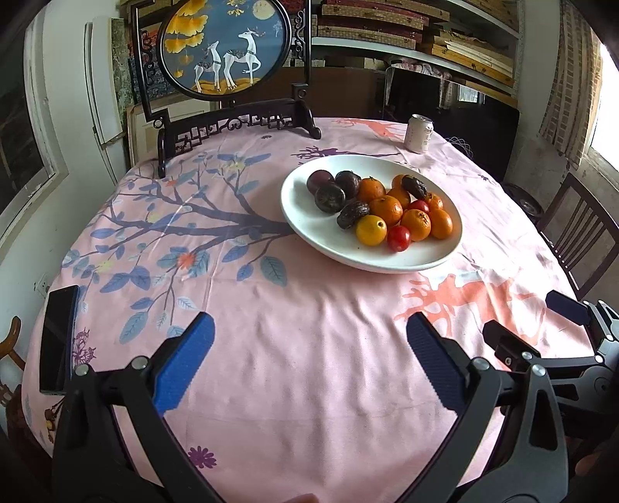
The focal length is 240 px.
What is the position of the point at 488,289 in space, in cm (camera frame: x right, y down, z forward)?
(22.4, 5.6, 23.4)

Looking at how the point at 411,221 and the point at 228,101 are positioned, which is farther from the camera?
the point at 228,101

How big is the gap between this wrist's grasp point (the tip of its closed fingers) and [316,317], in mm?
97

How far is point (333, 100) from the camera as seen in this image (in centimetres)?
105.9

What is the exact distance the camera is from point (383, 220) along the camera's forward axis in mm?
279

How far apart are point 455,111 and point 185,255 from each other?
143.4 centimetres

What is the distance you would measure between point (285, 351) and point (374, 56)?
1.46 metres

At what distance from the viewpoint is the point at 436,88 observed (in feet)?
3.04

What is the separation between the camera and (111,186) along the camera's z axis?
1038 millimetres

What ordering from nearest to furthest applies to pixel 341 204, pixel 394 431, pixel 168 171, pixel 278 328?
pixel 394 431
pixel 278 328
pixel 341 204
pixel 168 171

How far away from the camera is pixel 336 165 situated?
381 mm

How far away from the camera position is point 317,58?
105.5cm

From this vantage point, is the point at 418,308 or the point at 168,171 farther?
the point at 168,171

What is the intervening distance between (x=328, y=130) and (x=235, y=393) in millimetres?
609

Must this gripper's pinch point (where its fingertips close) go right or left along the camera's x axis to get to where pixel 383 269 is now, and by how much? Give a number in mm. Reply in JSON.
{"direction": "right", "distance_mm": 71}

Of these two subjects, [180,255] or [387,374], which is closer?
[387,374]

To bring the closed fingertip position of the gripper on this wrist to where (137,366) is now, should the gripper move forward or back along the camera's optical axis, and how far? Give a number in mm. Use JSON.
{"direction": "back", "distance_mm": 69}

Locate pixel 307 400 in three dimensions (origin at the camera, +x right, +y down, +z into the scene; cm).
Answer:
(-0.2, 12.6, 16.4)

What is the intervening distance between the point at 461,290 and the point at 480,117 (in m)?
1.37

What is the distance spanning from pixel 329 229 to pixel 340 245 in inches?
1.19

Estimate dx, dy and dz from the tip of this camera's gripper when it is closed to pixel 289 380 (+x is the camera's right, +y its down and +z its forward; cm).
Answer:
(-1.6, 7.8, 4.6)

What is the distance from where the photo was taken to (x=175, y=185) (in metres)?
0.39

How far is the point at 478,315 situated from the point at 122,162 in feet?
5.72

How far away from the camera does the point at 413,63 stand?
95.6 cm

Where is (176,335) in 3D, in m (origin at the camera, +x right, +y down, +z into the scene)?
(-0.131, 0.088, 0.195)

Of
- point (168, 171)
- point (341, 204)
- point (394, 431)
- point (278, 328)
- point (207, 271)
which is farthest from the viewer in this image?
point (168, 171)

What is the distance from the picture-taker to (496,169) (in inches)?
45.01
